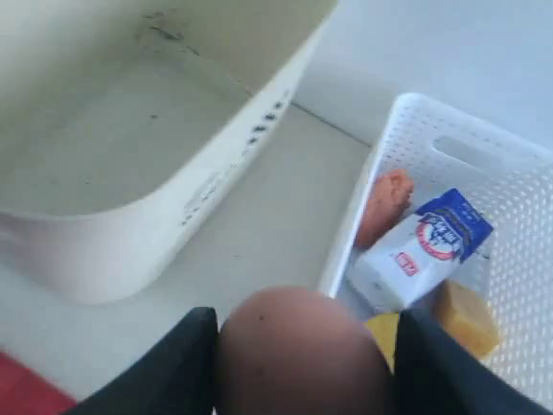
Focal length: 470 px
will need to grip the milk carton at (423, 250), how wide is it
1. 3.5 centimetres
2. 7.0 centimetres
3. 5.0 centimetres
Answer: 3
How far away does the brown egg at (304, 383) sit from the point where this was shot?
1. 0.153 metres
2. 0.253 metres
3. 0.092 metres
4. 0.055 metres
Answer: 3
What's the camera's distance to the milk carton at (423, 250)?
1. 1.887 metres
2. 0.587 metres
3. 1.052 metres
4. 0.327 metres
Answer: 4
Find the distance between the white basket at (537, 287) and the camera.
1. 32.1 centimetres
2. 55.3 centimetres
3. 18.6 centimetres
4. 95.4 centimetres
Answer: 1
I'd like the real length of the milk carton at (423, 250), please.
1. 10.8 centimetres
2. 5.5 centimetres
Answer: 1
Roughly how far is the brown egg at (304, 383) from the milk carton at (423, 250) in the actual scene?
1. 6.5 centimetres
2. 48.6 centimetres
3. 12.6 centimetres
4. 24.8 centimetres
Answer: 4
